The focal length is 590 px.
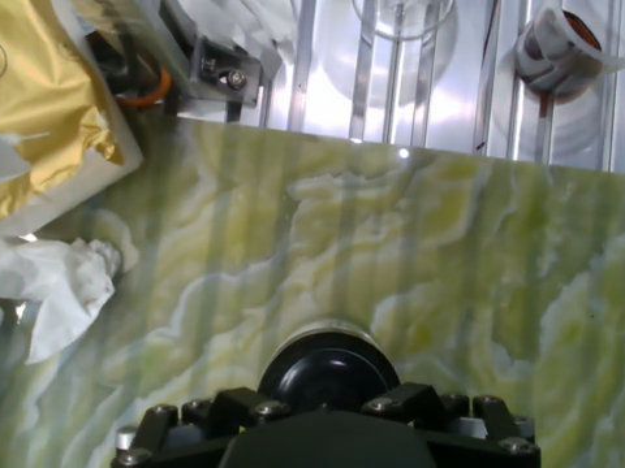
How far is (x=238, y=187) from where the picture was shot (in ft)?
1.206

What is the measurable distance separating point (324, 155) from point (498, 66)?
12.5 centimetres

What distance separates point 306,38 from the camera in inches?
14.75

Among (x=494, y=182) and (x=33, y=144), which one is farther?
(x=494, y=182)

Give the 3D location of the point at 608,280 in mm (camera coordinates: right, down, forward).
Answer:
(184, 29, 360)

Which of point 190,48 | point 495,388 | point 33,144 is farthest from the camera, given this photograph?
point 495,388

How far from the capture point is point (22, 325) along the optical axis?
36.3 centimetres

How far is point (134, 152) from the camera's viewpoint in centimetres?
33.4

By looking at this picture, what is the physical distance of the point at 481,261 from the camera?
1.189ft

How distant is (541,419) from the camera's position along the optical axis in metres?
0.355

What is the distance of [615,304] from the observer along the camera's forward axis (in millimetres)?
359

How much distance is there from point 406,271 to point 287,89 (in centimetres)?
13.7

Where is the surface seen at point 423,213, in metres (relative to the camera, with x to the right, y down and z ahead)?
(0.070, -0.013, 0.365)

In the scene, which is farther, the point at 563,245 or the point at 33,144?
the point at 563,245

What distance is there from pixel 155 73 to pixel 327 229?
134mm

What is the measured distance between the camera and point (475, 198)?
0.365 meters

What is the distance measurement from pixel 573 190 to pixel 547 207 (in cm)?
2.0

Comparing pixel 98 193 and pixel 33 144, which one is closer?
pixel 33 144

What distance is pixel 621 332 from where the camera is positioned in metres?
0.358

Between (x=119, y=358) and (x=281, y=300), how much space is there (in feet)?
0.338

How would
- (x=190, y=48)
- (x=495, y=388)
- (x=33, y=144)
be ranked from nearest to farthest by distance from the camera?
(x=33, y=144) → (x=190, y=48) → (x=495, y=388)

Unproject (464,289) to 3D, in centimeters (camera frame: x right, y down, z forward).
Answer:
(9.4, 3.4, 36.1)

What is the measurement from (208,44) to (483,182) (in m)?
0.186
